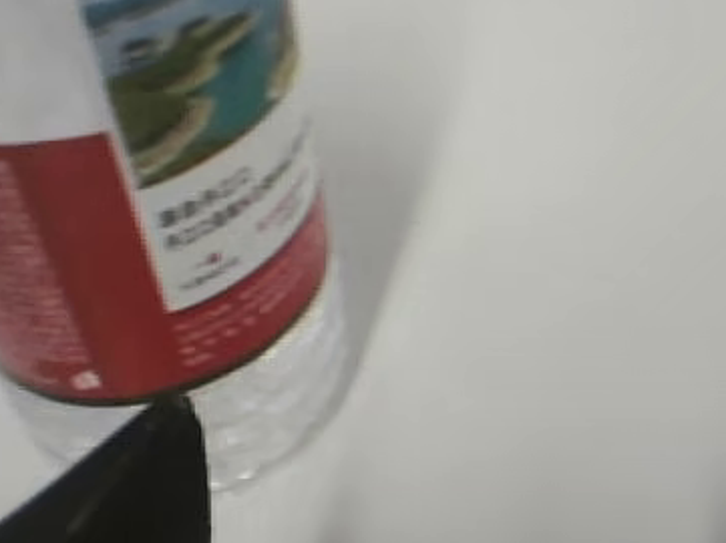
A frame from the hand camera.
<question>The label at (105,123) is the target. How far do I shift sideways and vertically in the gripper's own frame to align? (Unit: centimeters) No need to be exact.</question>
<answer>You'd move 5 centimetres left and 4 centimetres up.</answer>
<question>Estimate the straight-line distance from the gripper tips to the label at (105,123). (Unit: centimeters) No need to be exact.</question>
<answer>About 6 centimetres from the label at (105,123).</answer>
